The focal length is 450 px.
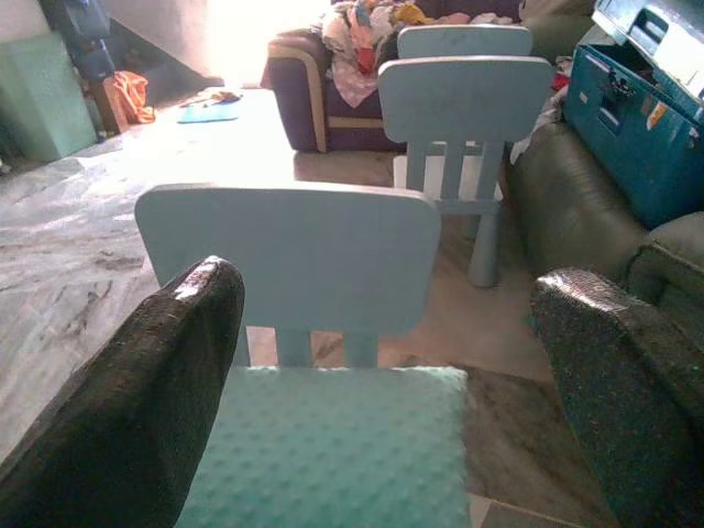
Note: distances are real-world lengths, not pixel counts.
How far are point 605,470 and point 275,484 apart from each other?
1.327 ft

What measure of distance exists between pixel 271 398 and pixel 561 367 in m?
0.460

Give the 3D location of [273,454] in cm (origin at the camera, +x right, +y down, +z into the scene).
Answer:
(-8.2, 19.0, 44.6)

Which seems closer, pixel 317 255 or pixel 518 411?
pixel 317 255

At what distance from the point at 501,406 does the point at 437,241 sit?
26.08 inches

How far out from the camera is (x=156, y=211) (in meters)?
0.545

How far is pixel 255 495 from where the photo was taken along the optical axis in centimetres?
42.3

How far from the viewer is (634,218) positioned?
781 millimetres

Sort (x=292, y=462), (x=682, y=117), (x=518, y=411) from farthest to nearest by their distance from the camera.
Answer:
(x=518, y=411)
(x=682, y=117)
(x=292, y=462)

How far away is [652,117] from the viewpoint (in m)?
0.744

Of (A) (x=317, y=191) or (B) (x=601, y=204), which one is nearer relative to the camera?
(A) (x=317, y=191)

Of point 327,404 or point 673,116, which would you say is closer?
point 327,404

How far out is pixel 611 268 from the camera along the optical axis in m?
0.749

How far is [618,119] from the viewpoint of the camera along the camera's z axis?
85.9 cm

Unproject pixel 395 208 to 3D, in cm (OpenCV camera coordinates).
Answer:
(4.6, -6.5, 50.9)

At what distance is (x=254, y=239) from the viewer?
54.6 centimetres

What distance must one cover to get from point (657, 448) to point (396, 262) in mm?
474

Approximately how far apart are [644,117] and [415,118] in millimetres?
453

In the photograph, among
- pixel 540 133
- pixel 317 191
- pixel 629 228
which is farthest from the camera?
pixel 540 133

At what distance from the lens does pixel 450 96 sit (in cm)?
98.5

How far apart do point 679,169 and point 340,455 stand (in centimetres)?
64.5

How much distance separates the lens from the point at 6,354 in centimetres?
120.2

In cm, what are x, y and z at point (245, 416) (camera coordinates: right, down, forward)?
(-12.0, 16.6, 48.9)
